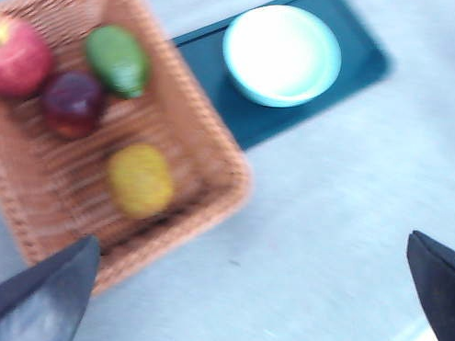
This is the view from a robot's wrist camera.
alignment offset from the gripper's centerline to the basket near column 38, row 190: Left 0.20 m, then down 0.10 m
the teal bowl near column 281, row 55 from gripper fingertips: 0.41 m
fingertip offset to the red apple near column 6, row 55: Left 0.22 m, then up 0.01 m, then forward 0.27 m
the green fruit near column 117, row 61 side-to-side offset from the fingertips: Left 0.14 m
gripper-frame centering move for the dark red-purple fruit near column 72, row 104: Left 0.17 m, then down 0.03 m
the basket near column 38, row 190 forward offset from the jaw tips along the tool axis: 0.24 m
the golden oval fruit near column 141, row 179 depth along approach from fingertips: 0.23 m
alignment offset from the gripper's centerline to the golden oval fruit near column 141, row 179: Left 0.10 m, then down 0.09 m
